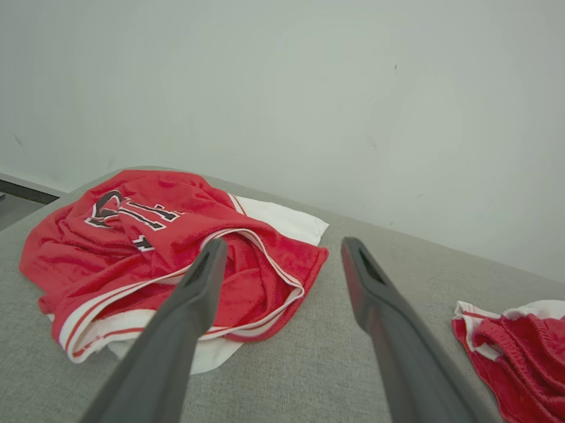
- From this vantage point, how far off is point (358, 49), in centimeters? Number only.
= 57.5
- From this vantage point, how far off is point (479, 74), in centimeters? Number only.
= 58.2
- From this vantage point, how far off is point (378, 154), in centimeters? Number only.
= 67.0
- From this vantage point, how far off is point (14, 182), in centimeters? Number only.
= 75.3
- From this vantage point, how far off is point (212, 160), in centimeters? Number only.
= 70.3
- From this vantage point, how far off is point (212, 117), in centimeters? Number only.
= 65.5
